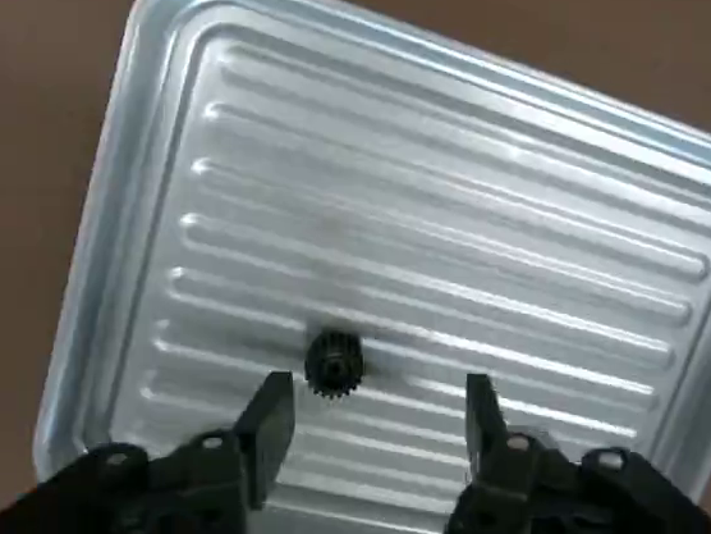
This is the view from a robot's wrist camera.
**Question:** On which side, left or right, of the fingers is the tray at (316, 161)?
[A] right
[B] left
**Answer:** B

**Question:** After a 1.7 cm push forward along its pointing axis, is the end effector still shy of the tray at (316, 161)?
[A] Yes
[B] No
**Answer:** A

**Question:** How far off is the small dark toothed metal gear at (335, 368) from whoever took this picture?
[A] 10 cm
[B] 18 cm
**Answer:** B

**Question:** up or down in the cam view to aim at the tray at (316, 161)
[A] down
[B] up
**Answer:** B

